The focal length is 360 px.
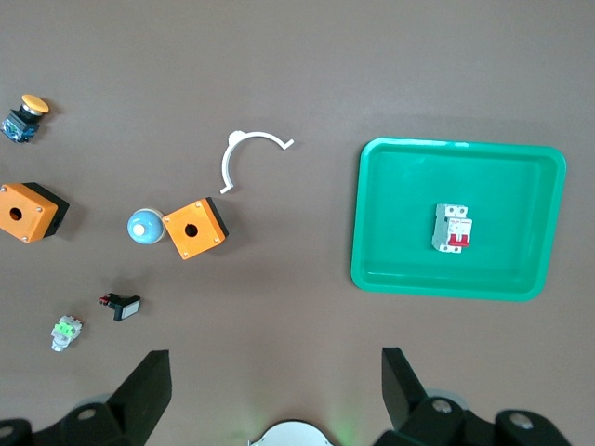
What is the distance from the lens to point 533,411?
2.243ft

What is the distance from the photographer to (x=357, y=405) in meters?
0.698

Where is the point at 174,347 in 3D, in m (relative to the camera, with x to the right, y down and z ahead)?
(-0.243, 0.237, 0.693)

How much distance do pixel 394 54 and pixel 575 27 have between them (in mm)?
281

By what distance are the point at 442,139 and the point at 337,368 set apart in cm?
45.7

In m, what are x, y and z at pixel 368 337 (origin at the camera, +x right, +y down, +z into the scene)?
(0.129, 0.212, 0.671)

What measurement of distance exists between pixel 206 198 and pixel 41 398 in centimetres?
55.1

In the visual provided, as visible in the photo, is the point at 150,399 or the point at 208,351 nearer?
the point at 150,399

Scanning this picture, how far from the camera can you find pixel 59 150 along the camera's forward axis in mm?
632

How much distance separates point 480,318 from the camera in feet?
2.146

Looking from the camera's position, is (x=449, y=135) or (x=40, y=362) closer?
(x=449, y=135)

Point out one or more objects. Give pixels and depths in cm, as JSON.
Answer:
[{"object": "white-grey circuit breaker", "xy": [453, 228], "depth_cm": 56.3}, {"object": "green tray", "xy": [390, 260], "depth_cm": 64.2}]

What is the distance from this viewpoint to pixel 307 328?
67.3cm

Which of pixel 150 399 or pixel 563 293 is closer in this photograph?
pixel 150 399

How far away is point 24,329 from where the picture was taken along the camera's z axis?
701mm

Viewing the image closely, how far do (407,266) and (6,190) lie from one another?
0.686 m

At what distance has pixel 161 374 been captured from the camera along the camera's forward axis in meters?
0.140

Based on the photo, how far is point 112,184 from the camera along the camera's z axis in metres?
0.639
